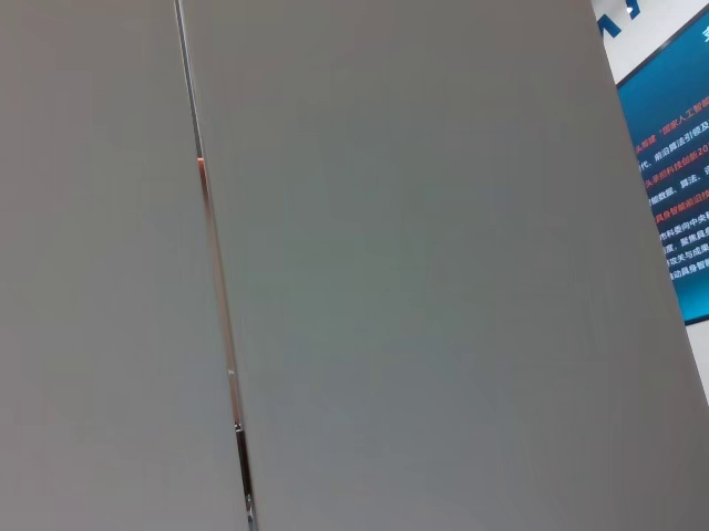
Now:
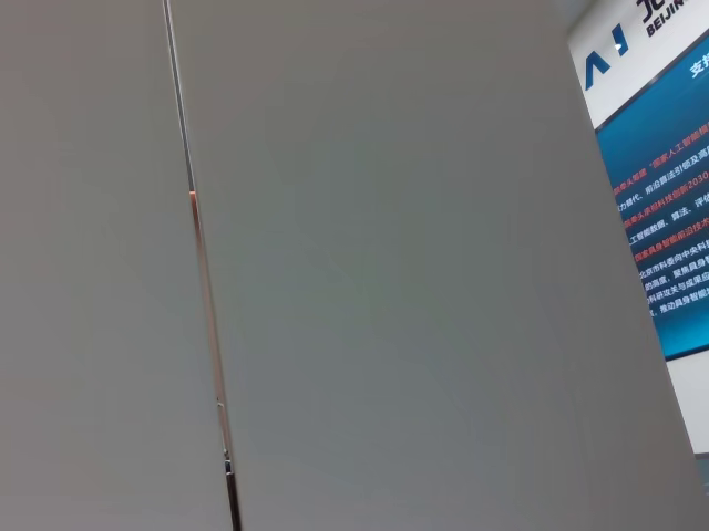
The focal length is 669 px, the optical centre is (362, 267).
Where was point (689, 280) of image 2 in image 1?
[696, 248]
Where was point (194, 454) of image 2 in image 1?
[205, 426]
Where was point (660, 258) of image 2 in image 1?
[668, 226]
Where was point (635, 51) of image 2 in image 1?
[646, 15]
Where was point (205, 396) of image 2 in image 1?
[215, 367]
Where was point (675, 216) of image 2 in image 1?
[683, 183]
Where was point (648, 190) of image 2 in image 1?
[657, 157]
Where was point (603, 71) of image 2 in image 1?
[613, 35]
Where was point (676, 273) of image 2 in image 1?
[683, 241]
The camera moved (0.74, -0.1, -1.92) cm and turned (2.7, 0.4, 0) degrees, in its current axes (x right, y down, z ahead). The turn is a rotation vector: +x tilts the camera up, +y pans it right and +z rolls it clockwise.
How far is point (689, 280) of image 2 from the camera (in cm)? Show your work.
Same point in image 1: (696, 248)
Lens distortion: small
With the camera's turn undone = (696, 248) rotated by (-2.7, -0.4, 0) degrees = (690, 280)
Shift in x = 690 - 689 = 1 px, too small to triangulate
Depth by eye ≈ 613.3 cm
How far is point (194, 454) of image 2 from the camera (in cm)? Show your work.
Same point in image 1: (205, 426)
Lens distortion: small
With the camera's turn undone = (205, 426) rotated by (-2.7, -0.4, 0) degrees = (198, 460)
Shift in y = 460 - 454 = 6 px, too small to triangulate
Depth by eye ≈ 45.4 cm
